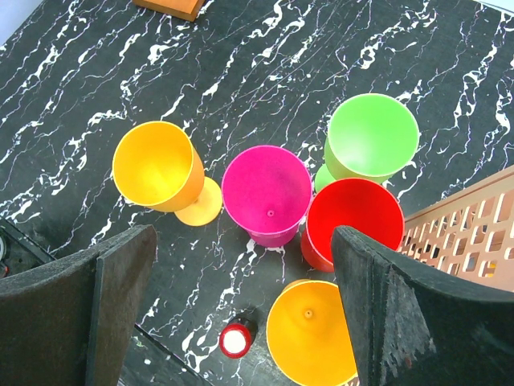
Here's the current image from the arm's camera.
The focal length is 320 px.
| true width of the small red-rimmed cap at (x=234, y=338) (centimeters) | 3.4 |
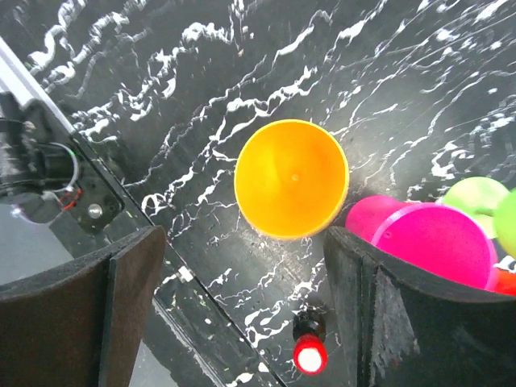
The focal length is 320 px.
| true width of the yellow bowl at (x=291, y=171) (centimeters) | 8.1 |
